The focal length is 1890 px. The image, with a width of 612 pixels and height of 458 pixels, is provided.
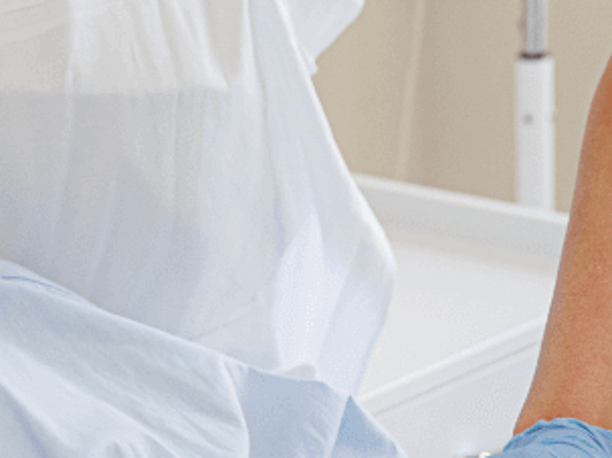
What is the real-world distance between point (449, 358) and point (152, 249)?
310 millimetres

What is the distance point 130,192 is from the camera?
1.51 m

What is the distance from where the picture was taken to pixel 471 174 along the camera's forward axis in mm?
2607

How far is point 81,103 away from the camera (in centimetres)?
149

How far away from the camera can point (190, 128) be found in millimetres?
1523

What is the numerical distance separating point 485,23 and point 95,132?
113 centimetres

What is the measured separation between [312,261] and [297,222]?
4cm

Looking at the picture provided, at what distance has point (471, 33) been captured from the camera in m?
2.54

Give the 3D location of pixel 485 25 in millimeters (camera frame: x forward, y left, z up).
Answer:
(2528, -240, 272)

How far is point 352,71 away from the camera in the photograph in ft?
8.13

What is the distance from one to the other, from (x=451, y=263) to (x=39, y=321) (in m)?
0.64

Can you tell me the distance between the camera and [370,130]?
99.5 inches

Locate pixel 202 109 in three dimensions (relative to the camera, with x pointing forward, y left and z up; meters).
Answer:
(1.53, 0.08, 0.09)

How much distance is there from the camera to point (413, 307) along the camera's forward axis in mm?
1848

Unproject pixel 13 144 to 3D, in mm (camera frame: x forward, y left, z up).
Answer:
(1472, 216, 62)

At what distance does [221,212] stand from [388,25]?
40.4 inches

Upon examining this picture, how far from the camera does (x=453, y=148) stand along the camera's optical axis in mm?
2603
